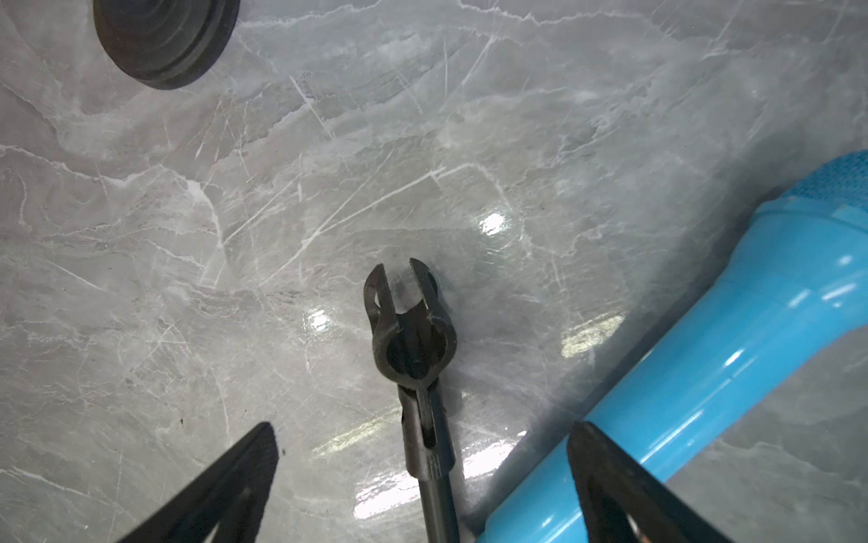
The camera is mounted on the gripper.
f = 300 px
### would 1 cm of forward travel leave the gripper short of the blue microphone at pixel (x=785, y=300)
yes

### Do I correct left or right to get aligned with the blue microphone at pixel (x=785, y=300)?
right

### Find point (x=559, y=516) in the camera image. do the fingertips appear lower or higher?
higher

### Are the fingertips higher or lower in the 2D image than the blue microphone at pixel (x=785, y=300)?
lower

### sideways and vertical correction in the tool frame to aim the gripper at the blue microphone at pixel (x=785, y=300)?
right 12.8 cm, up 2.9 cm

